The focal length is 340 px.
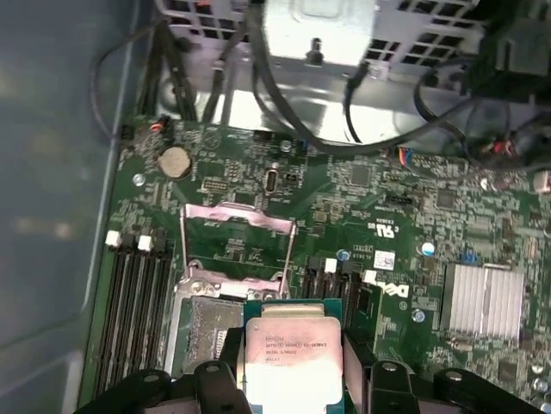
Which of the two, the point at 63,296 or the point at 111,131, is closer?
the point at 63,296

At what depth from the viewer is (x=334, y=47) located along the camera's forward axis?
0.488ft

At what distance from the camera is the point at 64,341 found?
19.9 centimetres

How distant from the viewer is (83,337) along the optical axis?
218mm

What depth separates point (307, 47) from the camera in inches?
5.87

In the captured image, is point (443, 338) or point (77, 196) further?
point (443, 338)

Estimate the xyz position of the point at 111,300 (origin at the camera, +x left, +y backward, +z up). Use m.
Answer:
(0.105, -0.221, -0.058)

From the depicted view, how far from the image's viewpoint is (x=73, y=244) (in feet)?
0.643

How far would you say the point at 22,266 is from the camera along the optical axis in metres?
0.158

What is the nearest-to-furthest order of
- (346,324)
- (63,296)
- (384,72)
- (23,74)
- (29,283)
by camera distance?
(23,74), (29,283), (63,296), (346,324), (384,72)

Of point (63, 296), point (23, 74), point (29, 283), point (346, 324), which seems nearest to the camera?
point (23, 74)

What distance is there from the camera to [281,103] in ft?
0.582

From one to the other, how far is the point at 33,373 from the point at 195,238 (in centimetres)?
11.2

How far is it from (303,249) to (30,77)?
6.67 inches

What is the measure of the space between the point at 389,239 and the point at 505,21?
13.1 cm

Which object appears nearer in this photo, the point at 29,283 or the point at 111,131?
the point at 29,283

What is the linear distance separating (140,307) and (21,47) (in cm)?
15.4

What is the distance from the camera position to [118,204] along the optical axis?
0.228 meters

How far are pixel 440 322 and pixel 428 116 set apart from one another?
0.133 m

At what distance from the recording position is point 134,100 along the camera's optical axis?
24.1cm

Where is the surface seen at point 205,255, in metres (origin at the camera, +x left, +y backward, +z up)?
(0.045, -0.225, -0.029)

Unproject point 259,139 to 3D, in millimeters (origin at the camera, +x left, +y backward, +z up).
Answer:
(9, -227, 47)

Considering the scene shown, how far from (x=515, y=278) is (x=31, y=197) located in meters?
0.276
